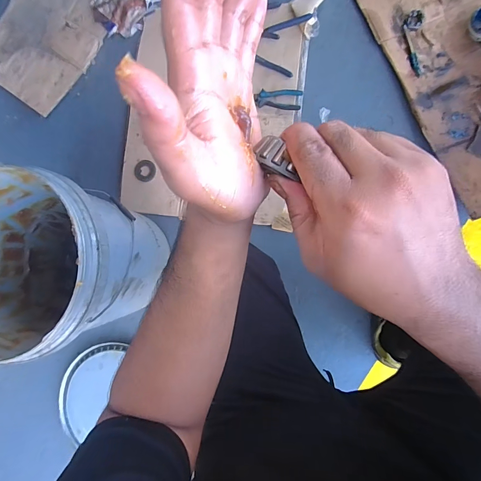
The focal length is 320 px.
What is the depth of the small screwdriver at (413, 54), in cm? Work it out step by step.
Edges: (403, 25), (419, 76)
Actual size parallel to the image plane ~ 12.6 cm
Apparent size = sqrt((419 - 403)**2 + (76 - 25)**2) = 53 px
Distance = focal length * actual size / apparent size = 320 * 12.6 / 53 = 76.1 cm
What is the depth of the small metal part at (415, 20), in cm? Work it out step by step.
Edges: (403, 20), (424, 20)
Actual size parallel to the image plane ~ 4.9 cm
Apparent size = 424 - 403 = 21 px
Distance = focal length * actual size / apparent size = 320 * 4.9 / 21 = 74.7 cm
